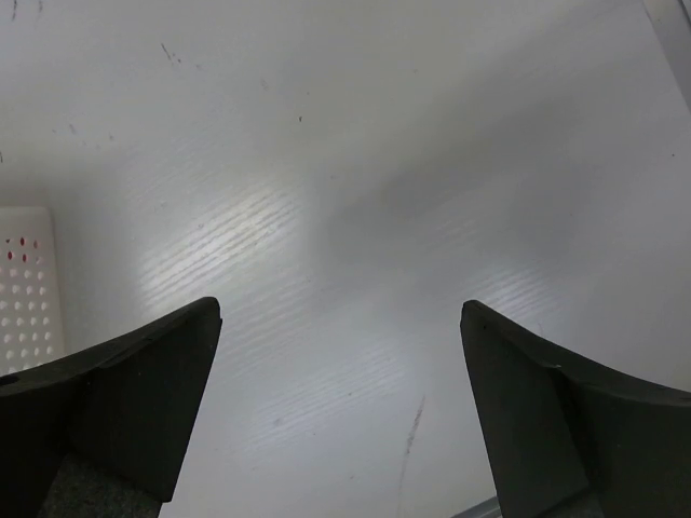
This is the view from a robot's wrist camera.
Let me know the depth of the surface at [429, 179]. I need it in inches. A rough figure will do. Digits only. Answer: 9
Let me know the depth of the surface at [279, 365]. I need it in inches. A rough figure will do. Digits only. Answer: 10
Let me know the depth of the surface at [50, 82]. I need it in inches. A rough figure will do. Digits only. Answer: 9
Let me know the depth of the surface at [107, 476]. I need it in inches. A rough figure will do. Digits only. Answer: 3
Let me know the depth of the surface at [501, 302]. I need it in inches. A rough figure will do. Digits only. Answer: 10
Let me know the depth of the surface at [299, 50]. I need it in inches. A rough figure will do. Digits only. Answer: 9
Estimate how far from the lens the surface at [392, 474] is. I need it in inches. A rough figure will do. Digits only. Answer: 11
